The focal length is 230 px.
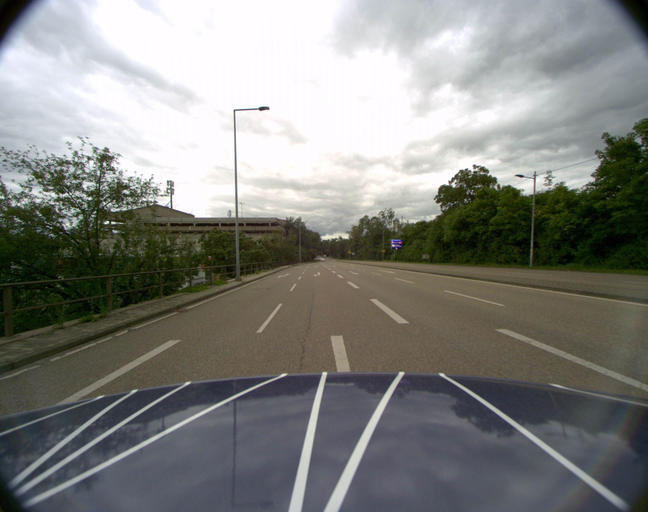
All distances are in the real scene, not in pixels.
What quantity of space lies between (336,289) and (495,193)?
21798 millimetres

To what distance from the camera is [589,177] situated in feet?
53.4

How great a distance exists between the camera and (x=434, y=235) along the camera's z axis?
35.4 metres

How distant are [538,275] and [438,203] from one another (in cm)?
2374

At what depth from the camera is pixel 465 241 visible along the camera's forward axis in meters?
29.4

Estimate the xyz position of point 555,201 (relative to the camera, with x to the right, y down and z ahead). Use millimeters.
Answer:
(17885, -4393, 17649)

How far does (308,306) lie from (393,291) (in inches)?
181

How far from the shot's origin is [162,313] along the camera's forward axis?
7.09 m

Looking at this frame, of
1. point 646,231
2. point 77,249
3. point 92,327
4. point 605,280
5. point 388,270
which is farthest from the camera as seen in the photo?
point 388,270

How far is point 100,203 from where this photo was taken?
24.3 feet

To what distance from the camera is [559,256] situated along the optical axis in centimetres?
1761

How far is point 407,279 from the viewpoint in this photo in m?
15.4

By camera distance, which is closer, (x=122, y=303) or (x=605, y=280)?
(x=122, y=303)

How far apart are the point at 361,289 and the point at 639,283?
12554 mm

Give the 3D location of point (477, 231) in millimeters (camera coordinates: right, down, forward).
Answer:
(16156, -2917, 24194)

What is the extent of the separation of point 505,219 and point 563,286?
1582cm

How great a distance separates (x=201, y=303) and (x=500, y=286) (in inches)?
524

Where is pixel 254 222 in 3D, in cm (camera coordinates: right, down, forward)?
(-2279, -1156, 7374)

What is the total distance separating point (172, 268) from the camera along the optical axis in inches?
414

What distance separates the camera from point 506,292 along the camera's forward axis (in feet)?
30.3

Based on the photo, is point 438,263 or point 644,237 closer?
point 644,237

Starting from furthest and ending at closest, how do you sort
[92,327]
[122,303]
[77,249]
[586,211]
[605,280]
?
1. [586,211]
2. [605,280]
3. [122,303]
4. [77,249]
5. [92,327]

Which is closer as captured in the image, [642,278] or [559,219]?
[642,278]
